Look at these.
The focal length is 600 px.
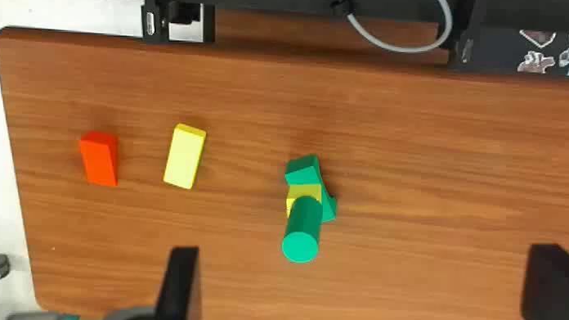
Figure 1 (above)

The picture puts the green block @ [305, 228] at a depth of 474 millimeters.
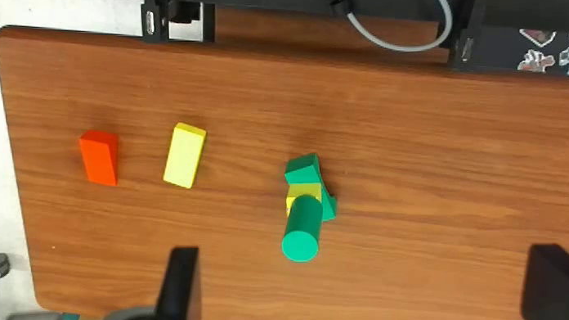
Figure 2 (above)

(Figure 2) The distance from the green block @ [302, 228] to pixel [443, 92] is 180 millimeters.
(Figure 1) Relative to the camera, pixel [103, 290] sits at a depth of 697 millimeters.
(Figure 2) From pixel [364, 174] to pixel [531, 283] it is 420 millimeters.
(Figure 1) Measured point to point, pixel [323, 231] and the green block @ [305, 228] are 141 millimeters apart.
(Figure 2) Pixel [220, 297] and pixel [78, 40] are 314 millimeters apart.
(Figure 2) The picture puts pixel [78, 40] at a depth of 572 millimeters.
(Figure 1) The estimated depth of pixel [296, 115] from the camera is 564 millimeters.
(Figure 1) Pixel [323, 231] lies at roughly 612 millimeters from the camera.
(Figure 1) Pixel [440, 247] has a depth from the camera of 598 millimeters.
